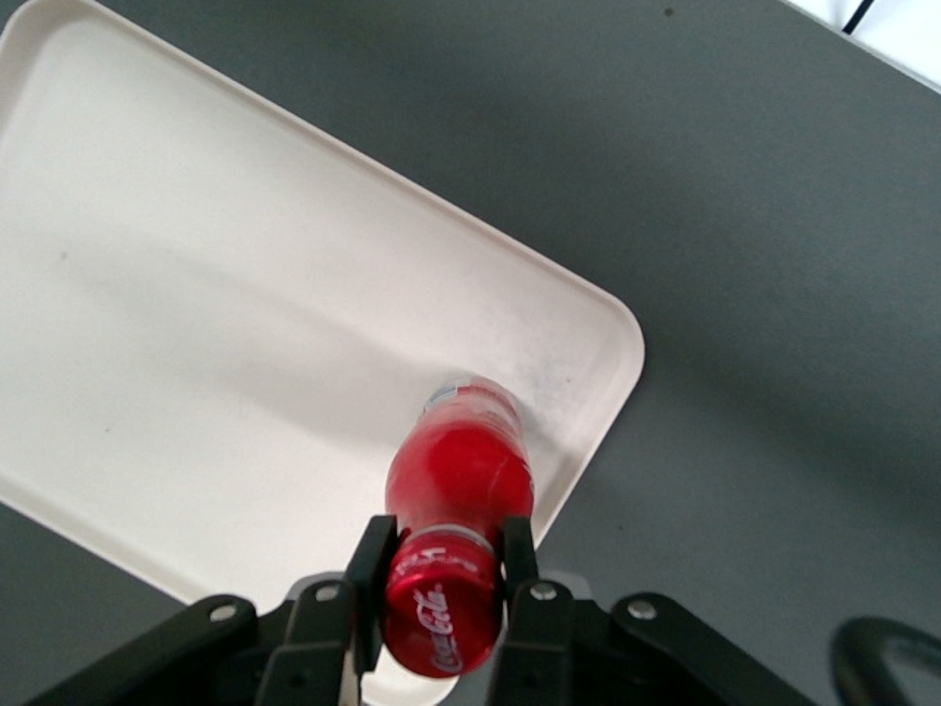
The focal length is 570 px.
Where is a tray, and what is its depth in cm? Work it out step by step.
Position in the image: (240, 305)
Edges: (117, 564), (351, 151)
Size in the image = √((351 − 117)² + (564 − 151)²) = 475 px
Physical size ≈ 27.0 cm
Depth = focal length × physical size ÷ size in the image = 570 × 27.0 ÷ 475 = 32.4 cm
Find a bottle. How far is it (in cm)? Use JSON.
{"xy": [459, 474], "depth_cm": 15.5}
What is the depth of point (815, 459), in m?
0.314
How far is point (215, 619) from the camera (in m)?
0.101
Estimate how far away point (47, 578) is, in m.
0.325
